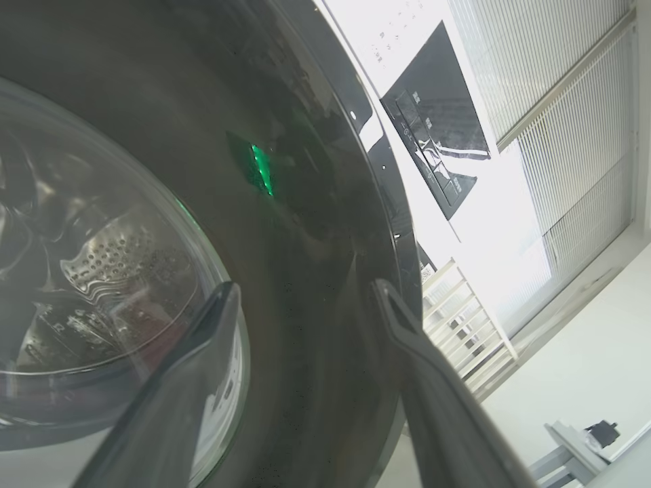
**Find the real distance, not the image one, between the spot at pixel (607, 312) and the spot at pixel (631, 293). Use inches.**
Approximately 9.3 in.

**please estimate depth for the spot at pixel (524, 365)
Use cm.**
Approximately 278.8 cm.

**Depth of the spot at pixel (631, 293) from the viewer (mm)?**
Approximately 2665 mm.

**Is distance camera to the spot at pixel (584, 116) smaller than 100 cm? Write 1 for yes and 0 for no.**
0

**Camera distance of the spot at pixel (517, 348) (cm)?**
Approximately 290.9 cm.

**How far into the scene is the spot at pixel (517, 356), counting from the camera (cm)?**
Approximately 283.2 cm.

